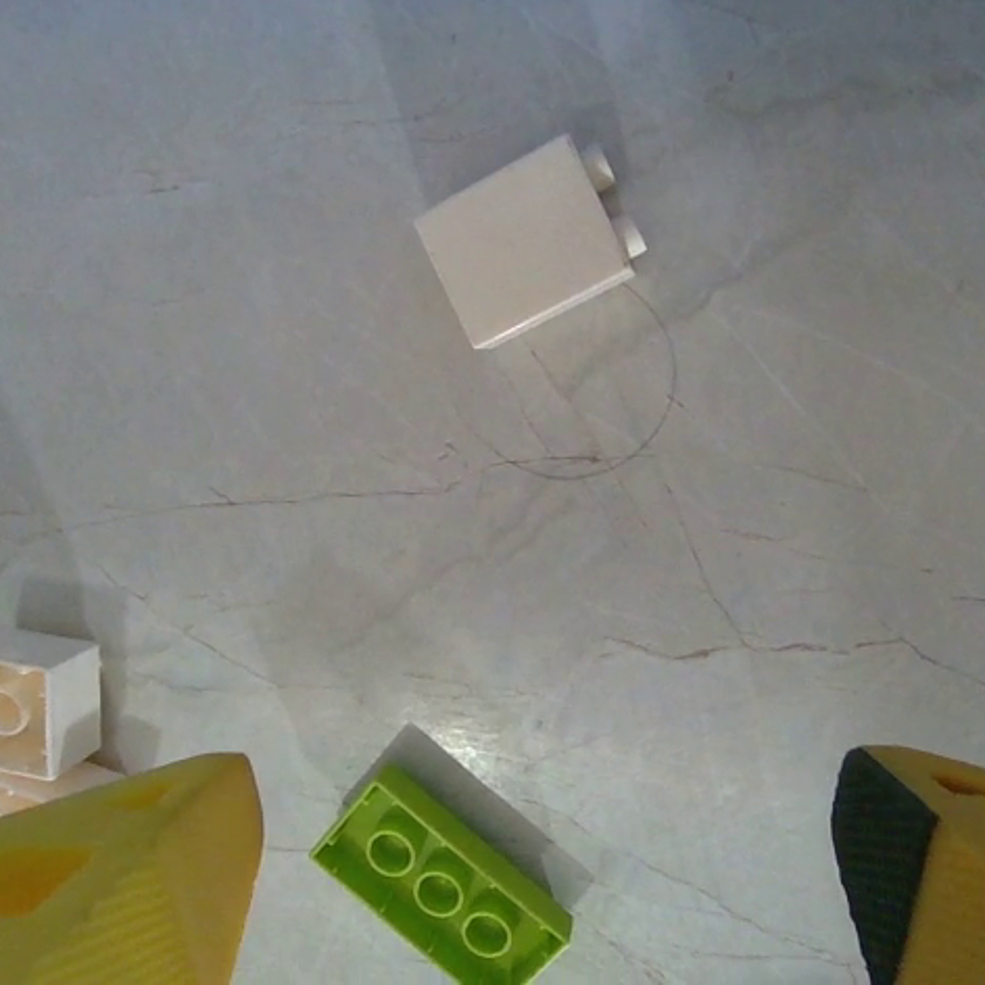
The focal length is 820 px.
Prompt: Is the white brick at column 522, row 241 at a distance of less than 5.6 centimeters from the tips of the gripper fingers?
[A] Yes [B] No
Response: B

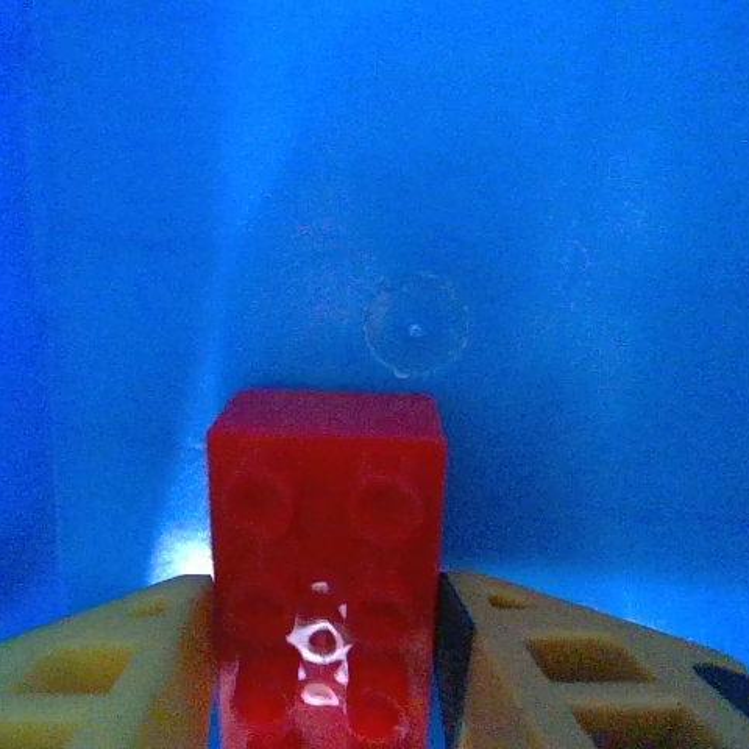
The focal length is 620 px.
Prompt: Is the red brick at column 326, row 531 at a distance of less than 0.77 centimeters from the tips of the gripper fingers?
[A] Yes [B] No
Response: B

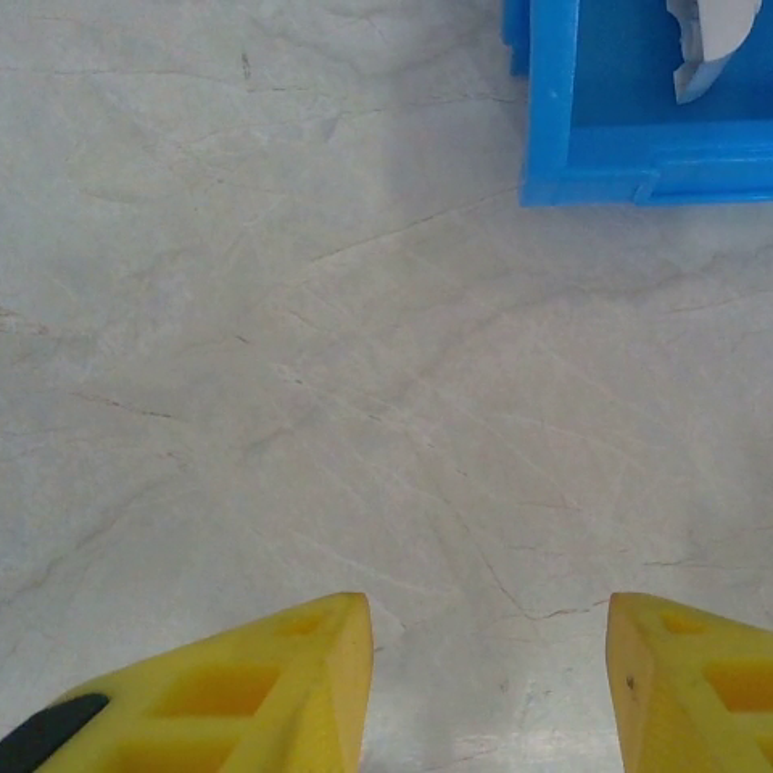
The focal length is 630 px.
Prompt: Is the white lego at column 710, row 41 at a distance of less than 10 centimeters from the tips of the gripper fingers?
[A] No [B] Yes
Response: A

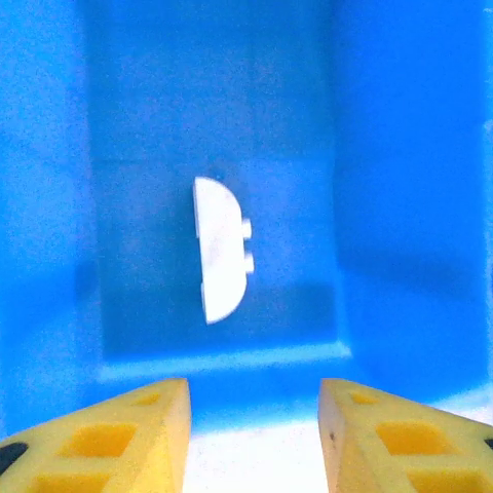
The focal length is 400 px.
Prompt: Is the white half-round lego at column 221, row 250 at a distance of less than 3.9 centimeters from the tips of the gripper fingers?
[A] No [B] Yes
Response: A

